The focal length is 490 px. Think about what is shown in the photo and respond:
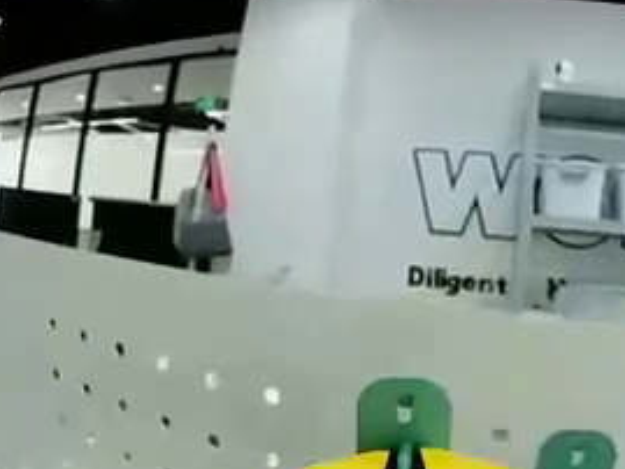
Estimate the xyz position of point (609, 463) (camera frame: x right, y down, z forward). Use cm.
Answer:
(8.9, 7.3, 12.0)

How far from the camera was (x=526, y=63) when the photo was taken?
2.359m

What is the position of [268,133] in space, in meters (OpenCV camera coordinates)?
(-0.250, -0.547, 2.652)

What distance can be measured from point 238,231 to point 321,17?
1274 millimetres

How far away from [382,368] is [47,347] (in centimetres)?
17.5

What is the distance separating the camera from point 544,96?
1.825m

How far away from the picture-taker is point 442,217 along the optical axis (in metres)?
2.511

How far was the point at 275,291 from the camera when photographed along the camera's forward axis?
6.58 inches

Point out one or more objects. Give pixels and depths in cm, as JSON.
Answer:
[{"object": "green hook assembly", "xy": [403, 412], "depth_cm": 12.4}, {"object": "mounting plate", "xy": [119, 416], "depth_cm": 20.0}]

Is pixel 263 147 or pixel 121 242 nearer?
pixel 263 147

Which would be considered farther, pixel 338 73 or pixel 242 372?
pixel 338 73

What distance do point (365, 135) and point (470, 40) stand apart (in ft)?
2.638

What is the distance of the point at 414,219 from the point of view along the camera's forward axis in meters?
2.571

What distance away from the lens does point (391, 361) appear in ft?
0.492

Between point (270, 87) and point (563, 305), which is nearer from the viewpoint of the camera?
point (563, 305)

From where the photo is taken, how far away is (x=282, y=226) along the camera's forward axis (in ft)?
8.523

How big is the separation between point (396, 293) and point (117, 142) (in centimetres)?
292.8

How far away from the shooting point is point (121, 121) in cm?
412.8
